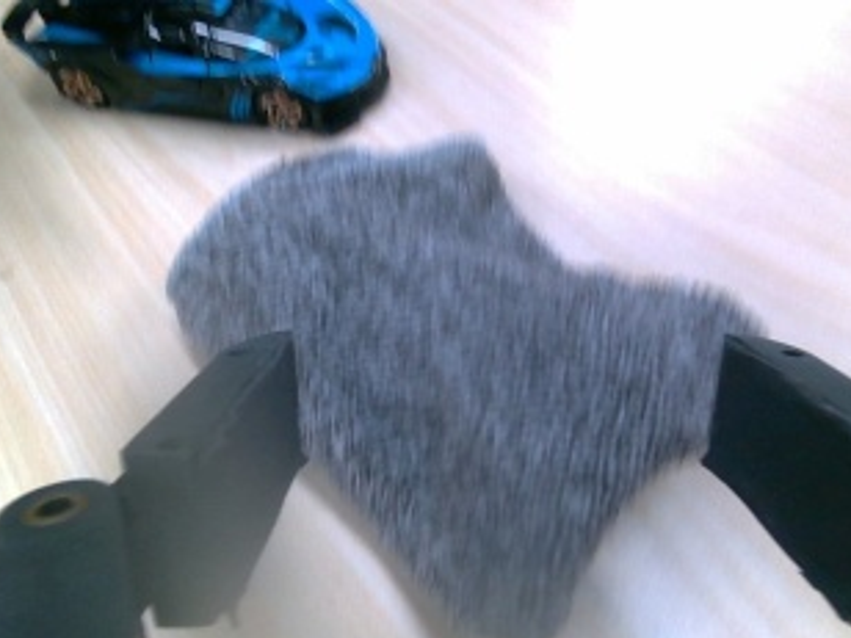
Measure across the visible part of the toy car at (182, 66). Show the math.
True size ~ 14.1 cm
Edges: (42, 66), (385, 66)
Apparent size = 385 - 42 = 343 px
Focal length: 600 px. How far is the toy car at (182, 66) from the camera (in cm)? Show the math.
Distance = focal length * true size / apparent size = 600 * 14.1 / 343 = 24.7 cm
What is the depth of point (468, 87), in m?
0.259
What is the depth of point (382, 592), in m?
0.154
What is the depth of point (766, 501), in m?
0.081
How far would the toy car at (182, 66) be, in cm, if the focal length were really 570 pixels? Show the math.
Distance = focal length * true size / apparent size = 570 * 14.1 / 343 = 23.4 cm
